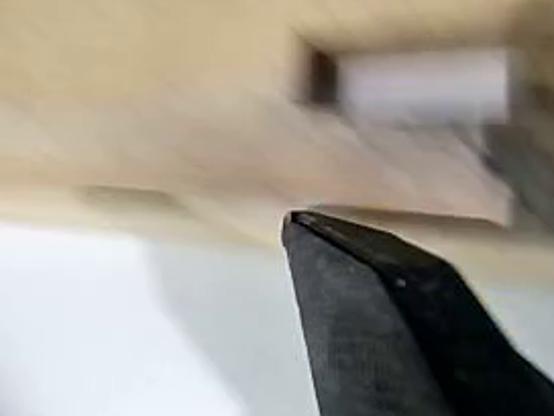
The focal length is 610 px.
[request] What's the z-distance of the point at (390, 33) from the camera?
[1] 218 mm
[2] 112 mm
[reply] 2
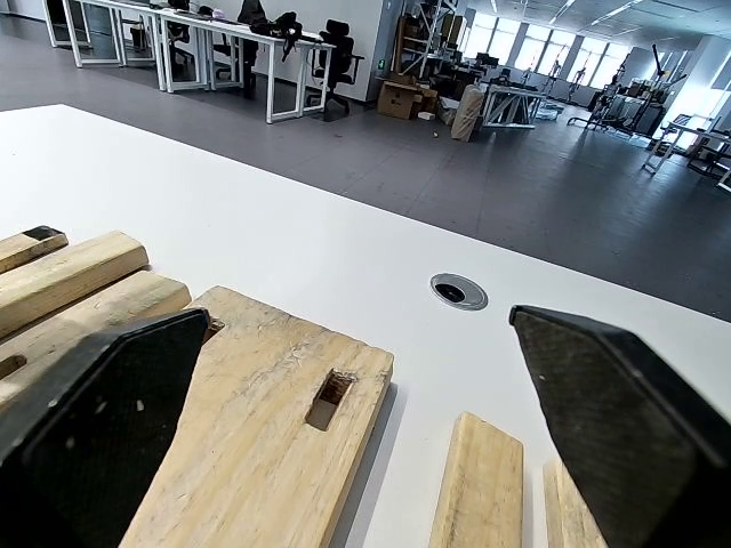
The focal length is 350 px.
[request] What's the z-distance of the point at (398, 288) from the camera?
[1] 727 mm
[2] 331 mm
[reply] 2
